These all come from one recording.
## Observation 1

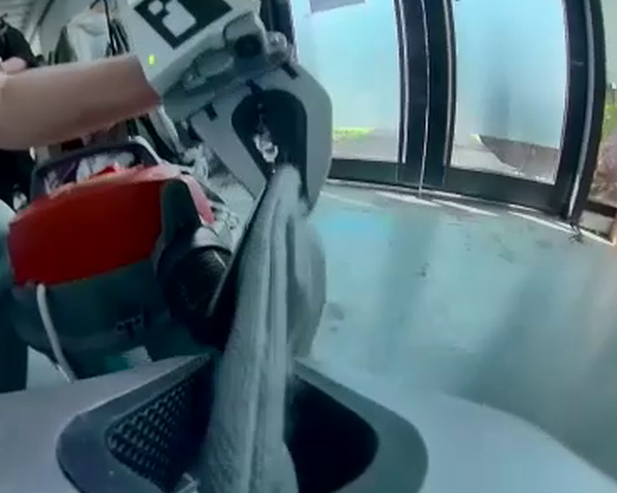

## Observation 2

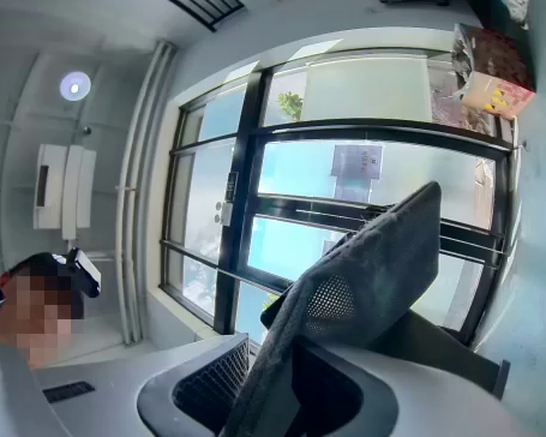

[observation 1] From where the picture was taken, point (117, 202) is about fifteen centimetres away.
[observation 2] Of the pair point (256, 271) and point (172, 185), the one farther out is point (172, 185).
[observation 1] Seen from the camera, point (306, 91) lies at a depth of sixteen centimetres.
